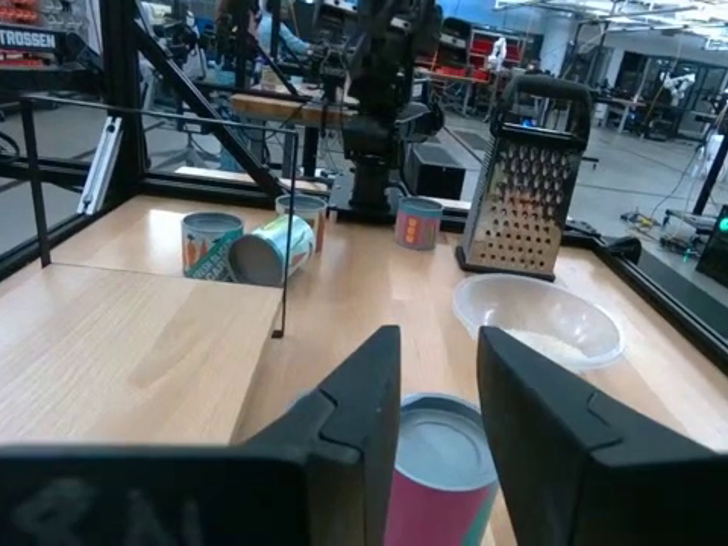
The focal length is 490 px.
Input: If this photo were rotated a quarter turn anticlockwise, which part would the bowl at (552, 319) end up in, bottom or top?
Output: Top
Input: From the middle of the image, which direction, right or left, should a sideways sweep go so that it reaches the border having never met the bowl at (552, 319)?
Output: Left
